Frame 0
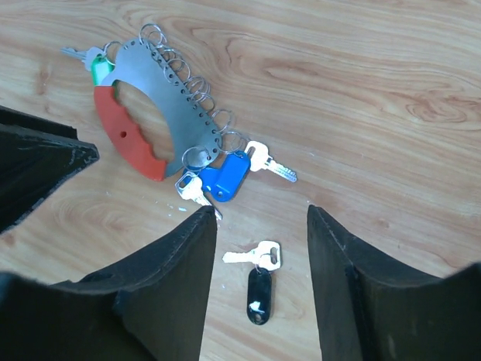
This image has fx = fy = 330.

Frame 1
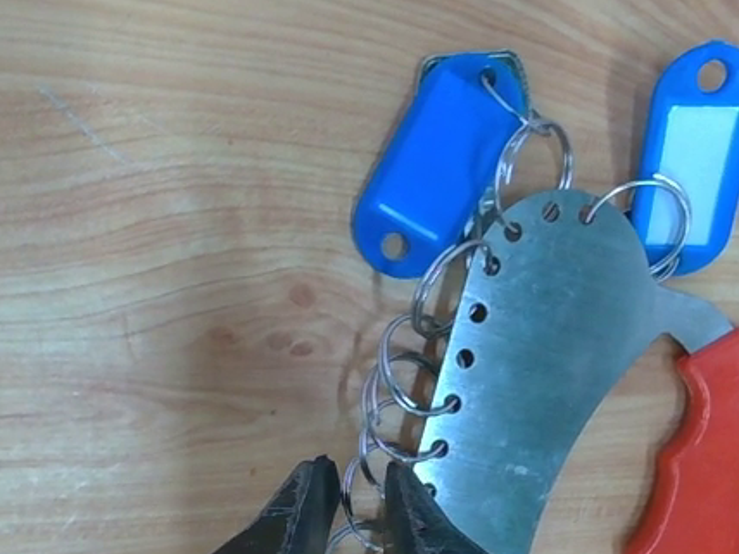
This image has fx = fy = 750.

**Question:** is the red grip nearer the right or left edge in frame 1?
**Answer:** Right.

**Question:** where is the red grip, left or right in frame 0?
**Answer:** Left.

